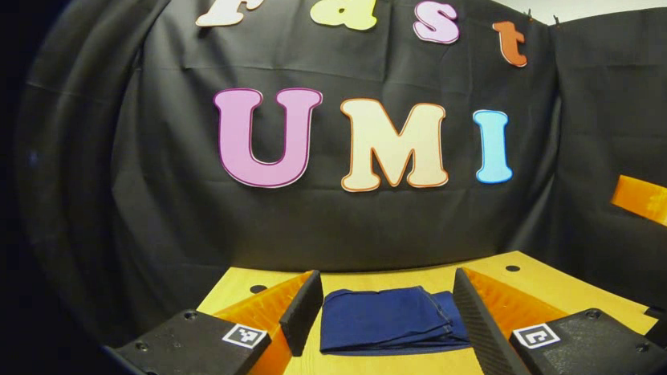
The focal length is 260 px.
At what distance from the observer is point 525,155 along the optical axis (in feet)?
1.923

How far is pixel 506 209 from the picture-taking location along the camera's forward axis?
0.615 meters

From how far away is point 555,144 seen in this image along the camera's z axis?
22.83 inches

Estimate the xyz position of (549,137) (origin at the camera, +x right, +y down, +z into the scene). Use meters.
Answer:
(0.669, -0.168, 0.581)

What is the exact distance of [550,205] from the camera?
63.0 centimetres

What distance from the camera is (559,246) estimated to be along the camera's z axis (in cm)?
59.3

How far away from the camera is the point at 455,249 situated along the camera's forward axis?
2.072 feet

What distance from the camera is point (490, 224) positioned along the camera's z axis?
62.5 centimetres

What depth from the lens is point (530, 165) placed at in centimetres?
59.2

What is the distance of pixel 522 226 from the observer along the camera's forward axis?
624mm
